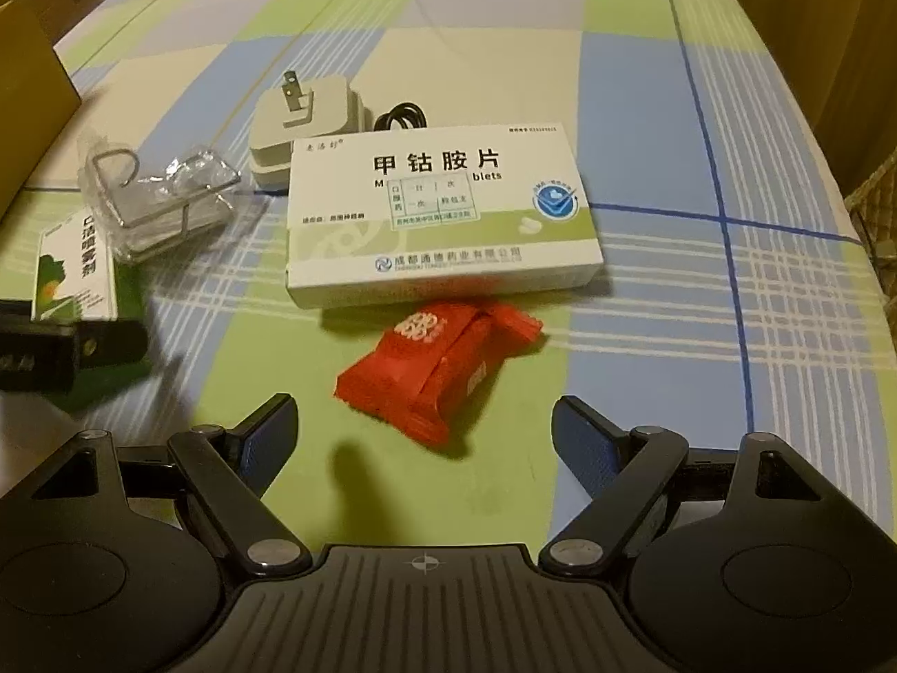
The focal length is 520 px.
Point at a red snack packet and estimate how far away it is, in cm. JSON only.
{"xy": [431, 361], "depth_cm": 17.5}
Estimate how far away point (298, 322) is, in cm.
22.0
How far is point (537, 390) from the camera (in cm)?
18.8
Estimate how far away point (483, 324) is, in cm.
18.6
